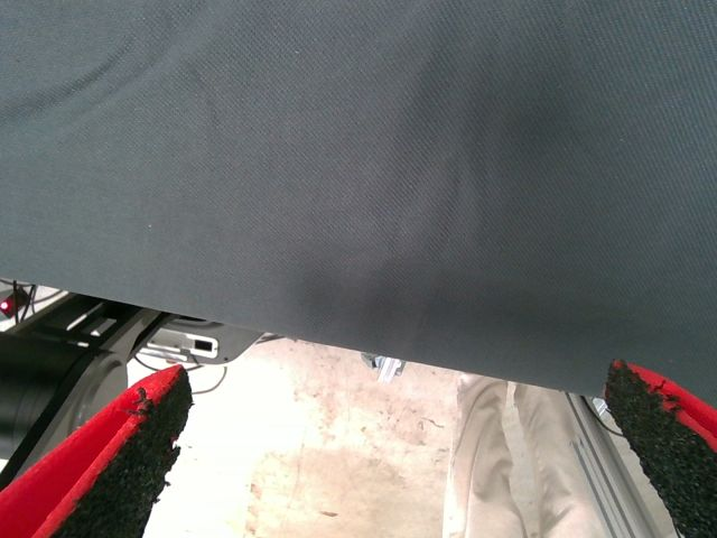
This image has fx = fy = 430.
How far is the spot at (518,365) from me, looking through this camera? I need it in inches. 7.2
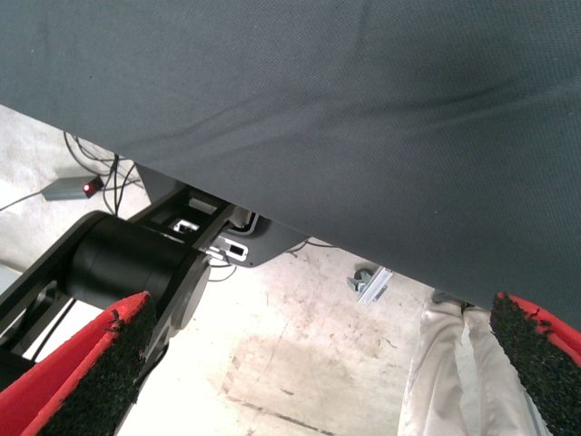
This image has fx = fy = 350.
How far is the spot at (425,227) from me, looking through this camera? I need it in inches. 6.2
